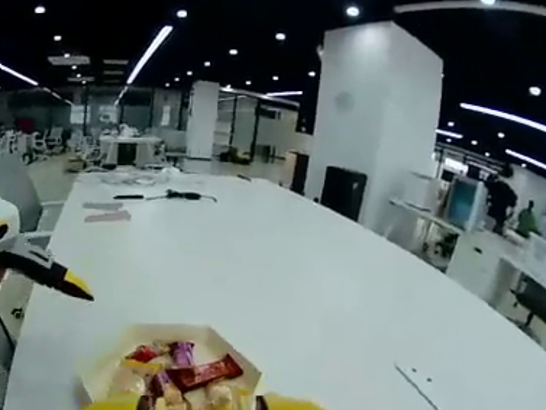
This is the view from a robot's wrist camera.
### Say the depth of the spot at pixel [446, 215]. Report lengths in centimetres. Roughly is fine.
The spot at pixel [446, 215] sits about 231 centimeters away.

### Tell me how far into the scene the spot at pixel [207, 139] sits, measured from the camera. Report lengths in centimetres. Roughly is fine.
Its depth is about 638 centimeters.

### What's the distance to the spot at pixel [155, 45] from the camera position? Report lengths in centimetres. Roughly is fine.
That's 449 centimeters.

